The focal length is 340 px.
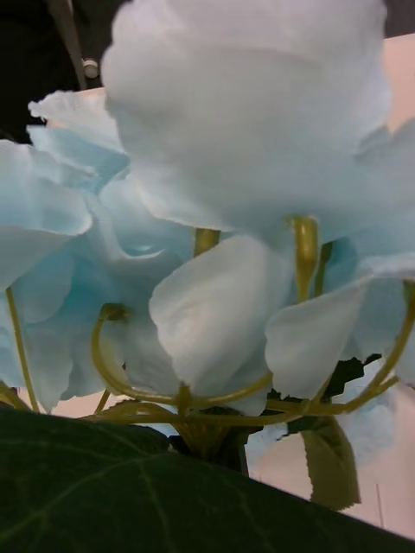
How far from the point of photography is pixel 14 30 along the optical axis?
2.353 ft

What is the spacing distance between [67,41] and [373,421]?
1055 millimetres

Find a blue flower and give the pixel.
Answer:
[243,111]

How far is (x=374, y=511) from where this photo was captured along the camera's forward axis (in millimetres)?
308

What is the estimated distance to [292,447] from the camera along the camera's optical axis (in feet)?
1.091

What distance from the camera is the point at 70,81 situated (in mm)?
801

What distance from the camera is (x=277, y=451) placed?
335mm

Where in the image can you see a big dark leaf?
(130, 492)

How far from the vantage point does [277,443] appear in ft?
1.107

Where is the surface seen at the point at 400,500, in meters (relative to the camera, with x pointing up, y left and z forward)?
(-0.204, -0.177, 0.305)

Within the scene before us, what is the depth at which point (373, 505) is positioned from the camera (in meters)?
0.309

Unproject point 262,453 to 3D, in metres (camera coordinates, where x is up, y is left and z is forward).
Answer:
(-0.177, -0.057, 0.338)

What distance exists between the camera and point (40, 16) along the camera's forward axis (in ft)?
2.540
